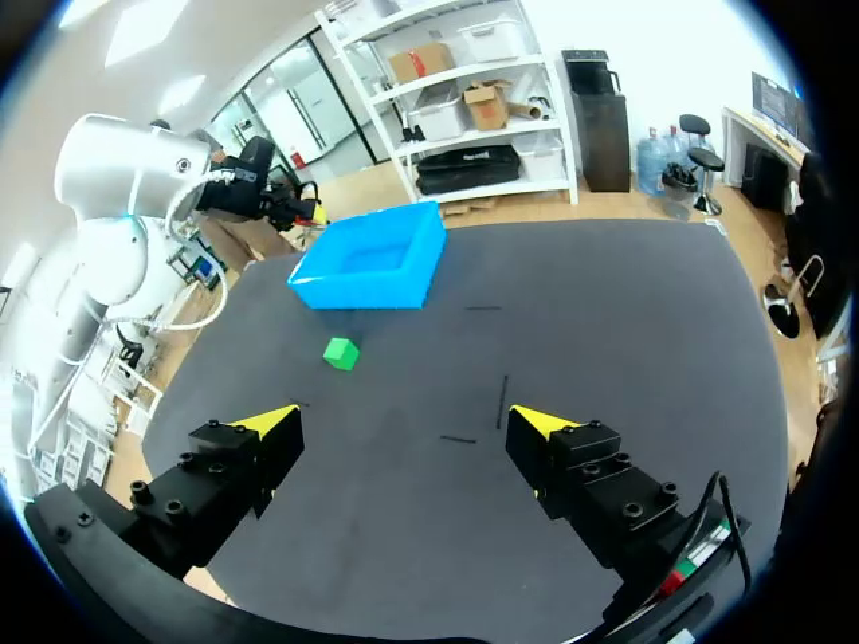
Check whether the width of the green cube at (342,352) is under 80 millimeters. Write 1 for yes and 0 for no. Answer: 1
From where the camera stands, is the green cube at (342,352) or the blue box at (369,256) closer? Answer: green cube
